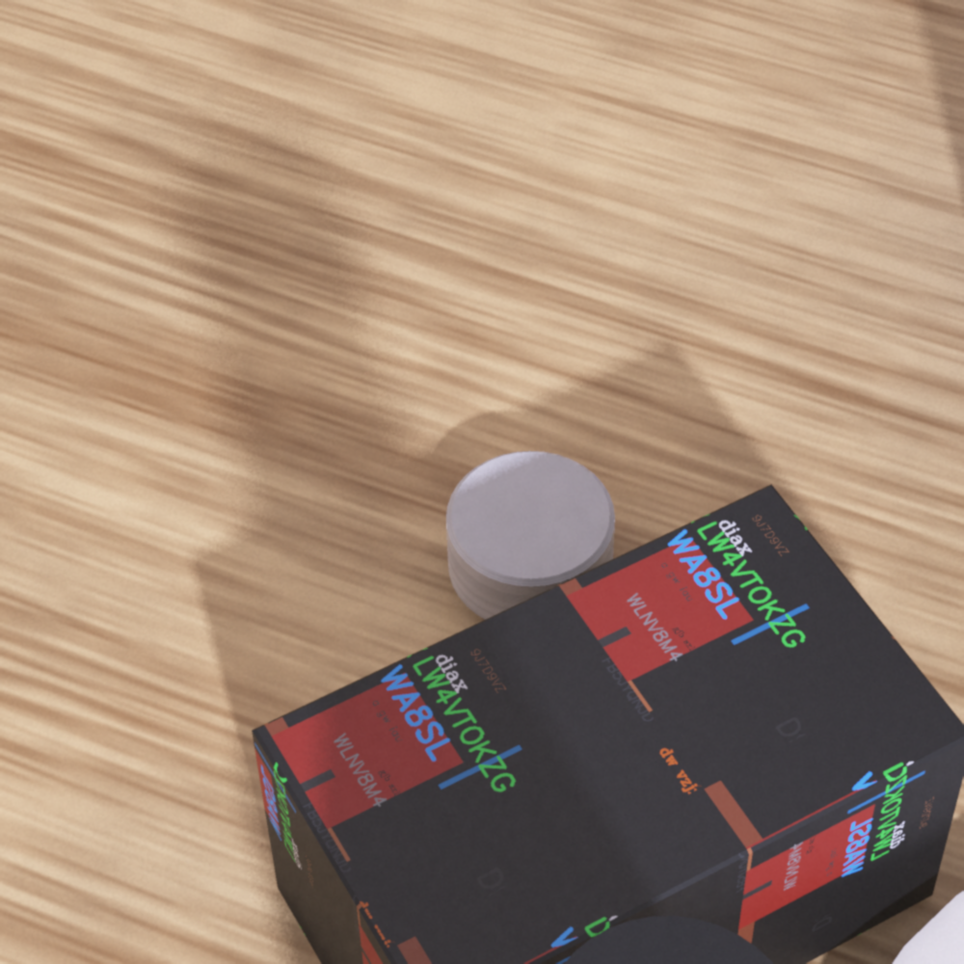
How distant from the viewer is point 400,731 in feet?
1.661

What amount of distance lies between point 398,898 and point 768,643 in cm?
9.4

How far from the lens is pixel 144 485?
0.629 metres

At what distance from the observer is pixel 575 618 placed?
1.713 ft

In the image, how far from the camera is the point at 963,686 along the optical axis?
59.0 centimetres

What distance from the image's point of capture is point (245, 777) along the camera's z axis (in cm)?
57.8

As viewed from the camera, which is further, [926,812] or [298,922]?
[298,922]

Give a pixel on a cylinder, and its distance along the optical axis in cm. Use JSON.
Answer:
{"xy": [525, 528], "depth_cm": 59.4}

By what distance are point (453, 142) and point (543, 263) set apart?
51 mm

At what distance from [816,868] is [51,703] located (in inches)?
7.36

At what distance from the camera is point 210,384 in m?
0.649

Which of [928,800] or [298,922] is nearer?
[928,800]

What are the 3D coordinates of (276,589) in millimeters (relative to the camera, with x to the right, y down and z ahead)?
(-49, 26, 610)

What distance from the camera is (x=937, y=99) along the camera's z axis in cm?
70.7

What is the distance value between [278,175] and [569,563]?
0.165m

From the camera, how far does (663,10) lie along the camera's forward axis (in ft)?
2.399

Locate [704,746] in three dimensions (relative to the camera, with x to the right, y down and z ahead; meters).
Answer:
(0.044, 0.052, 0.503)

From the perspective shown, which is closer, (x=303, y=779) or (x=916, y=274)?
(x=303, y=779)
